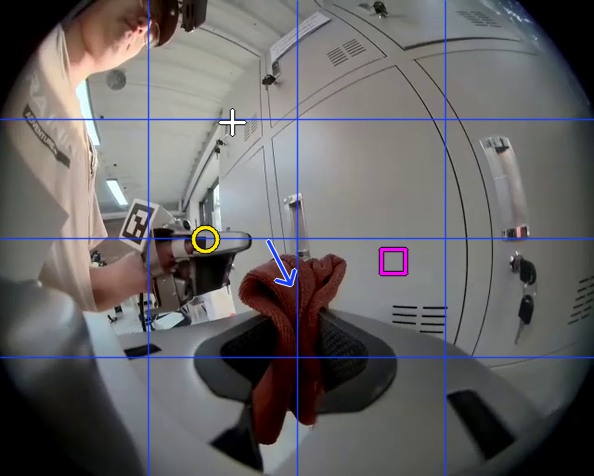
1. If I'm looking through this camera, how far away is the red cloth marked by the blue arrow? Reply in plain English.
The red cloth marked by the blue arrow has a depth from the camera of 3.7 inches.
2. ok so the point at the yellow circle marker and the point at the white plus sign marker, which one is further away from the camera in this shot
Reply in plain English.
Of the point at the yellow circle marker and the point at the white plus sign marker, the more distant from the viewpoint is the point at the white plus sign marker.
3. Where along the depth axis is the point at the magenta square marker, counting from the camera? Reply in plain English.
The z-distance from the camera to the point at the magenta square marker is 5.7 inches.
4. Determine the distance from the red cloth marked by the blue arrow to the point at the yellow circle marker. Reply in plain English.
The distance from the red cloth marked by the blue arrow to the point at the yellow circle marker is 5.2 inches.
